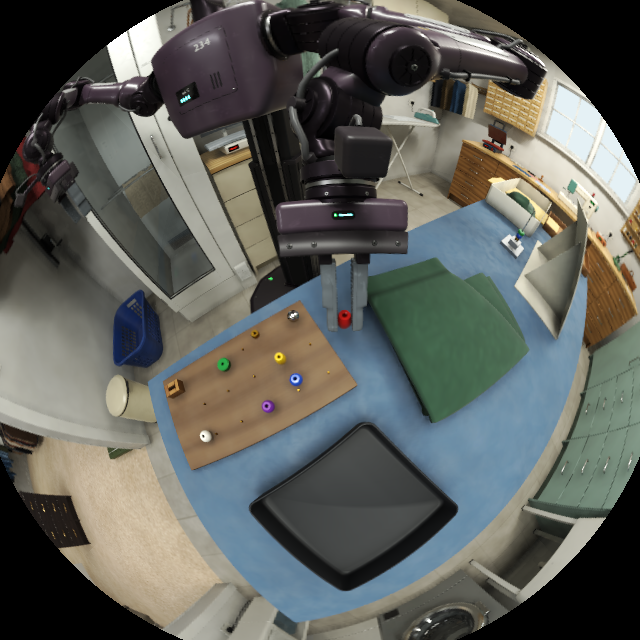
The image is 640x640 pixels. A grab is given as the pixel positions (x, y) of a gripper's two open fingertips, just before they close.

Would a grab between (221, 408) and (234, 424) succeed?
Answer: No

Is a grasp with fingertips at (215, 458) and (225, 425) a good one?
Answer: No

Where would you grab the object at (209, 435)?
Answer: [[207, 424], [210, 447]]

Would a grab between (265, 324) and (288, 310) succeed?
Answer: No

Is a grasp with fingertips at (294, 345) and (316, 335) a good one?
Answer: No

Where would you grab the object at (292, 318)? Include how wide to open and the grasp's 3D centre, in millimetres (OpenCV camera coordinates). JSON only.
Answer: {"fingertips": [[283, 322], [304, 314]], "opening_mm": 38, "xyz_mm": [-44, -3, 353]}

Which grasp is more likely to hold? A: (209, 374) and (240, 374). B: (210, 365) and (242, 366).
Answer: B

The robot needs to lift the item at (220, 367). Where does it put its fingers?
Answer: [[219, 377], [231, 354]]

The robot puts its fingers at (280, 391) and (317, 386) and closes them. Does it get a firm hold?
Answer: No

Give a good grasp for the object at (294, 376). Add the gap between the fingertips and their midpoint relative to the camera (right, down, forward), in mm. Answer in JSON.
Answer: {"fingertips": [[287, 389], [306, 371]], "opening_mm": 41, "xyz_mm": [-34, 91, 305]}

